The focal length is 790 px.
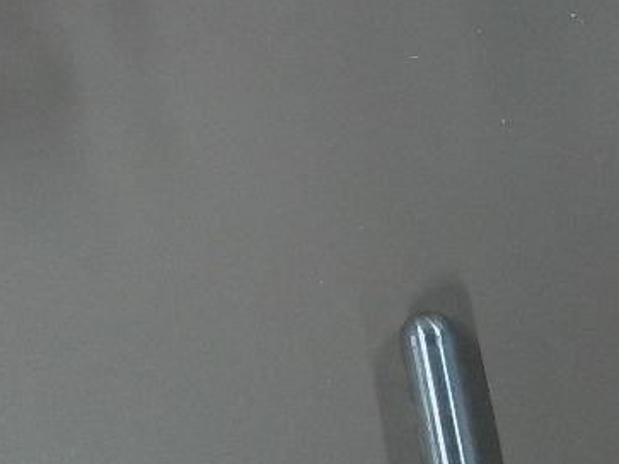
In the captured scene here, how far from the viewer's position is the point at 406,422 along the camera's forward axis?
0.356 meters

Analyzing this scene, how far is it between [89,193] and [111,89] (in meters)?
0.048

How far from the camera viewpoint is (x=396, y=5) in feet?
1.175

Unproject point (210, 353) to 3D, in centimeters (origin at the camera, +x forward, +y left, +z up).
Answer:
(35.4, 4.4, -5.4)

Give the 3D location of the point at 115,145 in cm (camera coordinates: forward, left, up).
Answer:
(35.4, 8.8, 3.9)

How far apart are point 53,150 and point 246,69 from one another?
0.095 meters

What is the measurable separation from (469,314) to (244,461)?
118 mm

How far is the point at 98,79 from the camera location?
1.162 ft

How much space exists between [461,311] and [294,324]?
0.074 metres

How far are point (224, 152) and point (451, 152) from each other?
0.335 feet

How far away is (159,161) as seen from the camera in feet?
1.164

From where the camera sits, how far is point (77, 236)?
1.160 feet

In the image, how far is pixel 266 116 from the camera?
35.6 cm

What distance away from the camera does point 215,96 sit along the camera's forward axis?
356 mm

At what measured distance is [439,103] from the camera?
0.358 meters

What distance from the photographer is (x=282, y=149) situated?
35.6 centimetres

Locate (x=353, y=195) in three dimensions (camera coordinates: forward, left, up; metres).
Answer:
(0.356, -0.020, 0.017)
